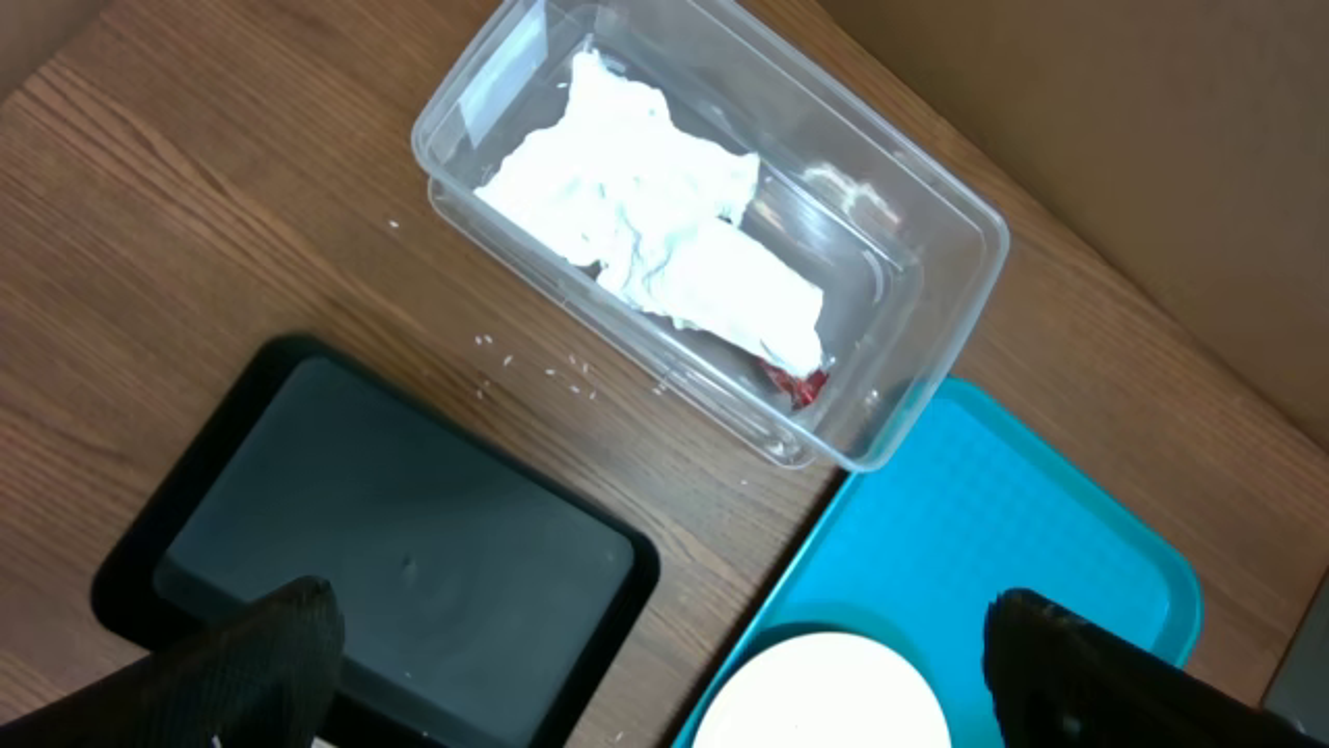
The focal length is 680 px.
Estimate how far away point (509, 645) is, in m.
0.427
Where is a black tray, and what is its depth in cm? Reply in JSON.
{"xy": [329, 485], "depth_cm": 41.4}
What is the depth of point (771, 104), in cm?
44.5
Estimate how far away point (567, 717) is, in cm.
42.5
